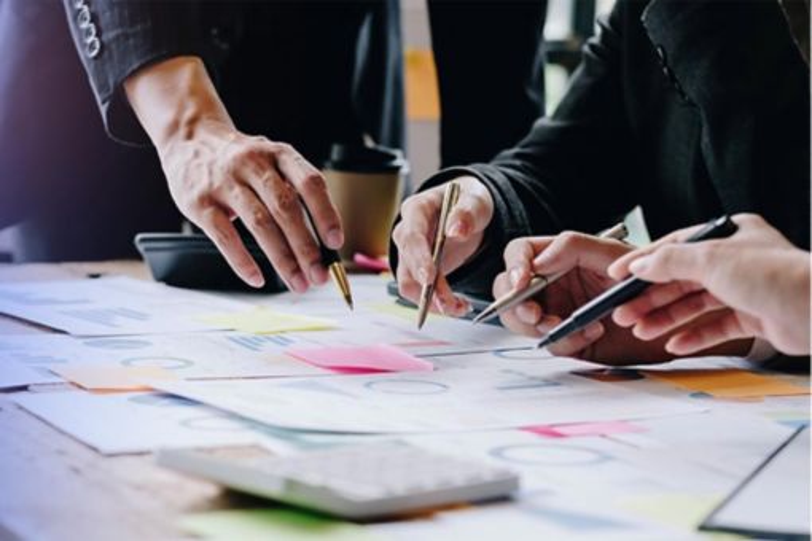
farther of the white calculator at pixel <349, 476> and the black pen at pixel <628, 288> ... black pen
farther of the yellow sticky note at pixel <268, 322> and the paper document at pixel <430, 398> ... yellow sticky note
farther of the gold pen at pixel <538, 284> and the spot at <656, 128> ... spot at <656, 128>
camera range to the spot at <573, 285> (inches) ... 48.6
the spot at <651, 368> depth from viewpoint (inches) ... 46.3
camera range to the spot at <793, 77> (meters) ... 1.339
